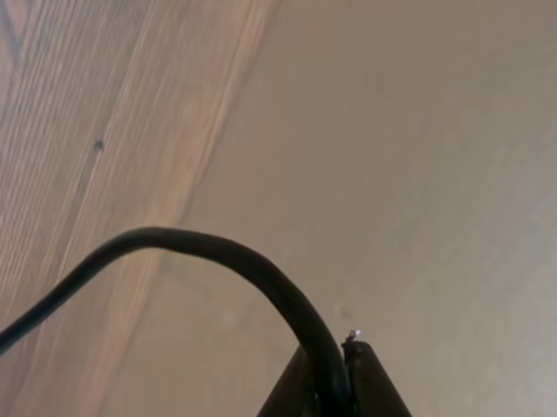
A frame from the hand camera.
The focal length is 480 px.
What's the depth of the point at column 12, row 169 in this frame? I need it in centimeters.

I'd say 37.7 centimeters.

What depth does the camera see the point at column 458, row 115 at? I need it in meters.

It's roughly 0.441 meters from the lens.

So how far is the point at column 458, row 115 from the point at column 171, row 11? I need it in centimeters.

Around 27.0 centimeters.

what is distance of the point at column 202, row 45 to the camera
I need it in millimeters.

I'd say 455 millimeters.

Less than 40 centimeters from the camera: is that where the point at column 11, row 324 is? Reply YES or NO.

NO

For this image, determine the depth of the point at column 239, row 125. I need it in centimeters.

I'd say 55.4 centimeters.

